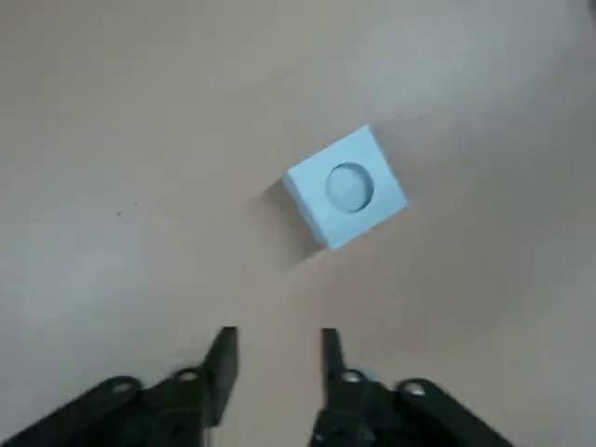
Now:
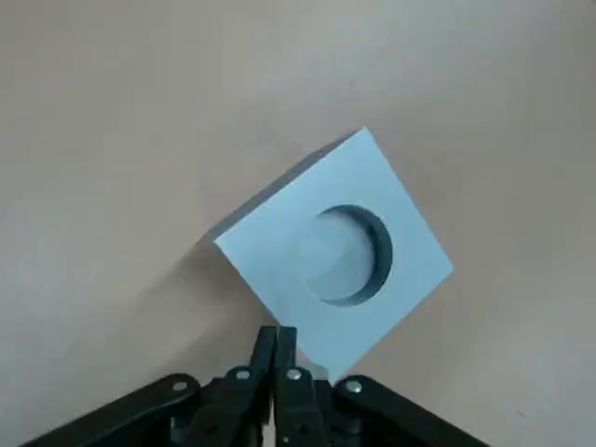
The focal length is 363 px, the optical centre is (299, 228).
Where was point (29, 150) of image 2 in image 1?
[200, 125]
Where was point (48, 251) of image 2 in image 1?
[203, 177]
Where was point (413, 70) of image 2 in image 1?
[415, 93]
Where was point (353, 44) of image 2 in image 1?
[378, 76]
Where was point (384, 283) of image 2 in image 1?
[368, 204]
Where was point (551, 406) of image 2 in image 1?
[495, 327]
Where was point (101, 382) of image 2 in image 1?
[219, 249]
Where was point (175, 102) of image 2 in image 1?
[273, 105]
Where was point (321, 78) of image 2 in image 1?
[356, 96]
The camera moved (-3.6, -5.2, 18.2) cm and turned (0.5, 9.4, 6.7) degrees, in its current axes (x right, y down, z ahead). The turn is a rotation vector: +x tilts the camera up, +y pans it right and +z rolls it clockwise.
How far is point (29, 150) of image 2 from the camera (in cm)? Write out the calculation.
Match in image 1: (200, 125)
Lens distortion: small
With the camera's turn undone = (200, 125) rotated by (-0.5, -9.4, -6.7) degrees = (121, 139)
Parallax in x = 121 − 29 = 92 px
Pixels from centre = 121 − 299 = -178 px
Depth = (focal length × move right − pixels from centre × move ahead) / parallax = (363 × (-3.6) − (-178) × 18.2) / 92 = (-1306.8 − (-3239.6)) / 92 = 1932.8 / 92 = 21.0 cm
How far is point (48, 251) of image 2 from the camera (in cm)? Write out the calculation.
Match in image 1: (203, 177)
Lens distortion: small
With the camera's turn undone = (203, 177) rotated by (-0.5, -9.4, -6.7) degrees = (130, 193)
Parallax in x = 130 − 48 = 82 px
Pixels from centre = 130 − 299 = -169 px
Depth = (focal length × move right − pixels from centre × move ahead) / parallax = (363 × (-3.6) − (-169) × 18.2) / 82 = (-1306.8 − (-3075.8)) / 82 = 1769 / 82 = 21.6 cm
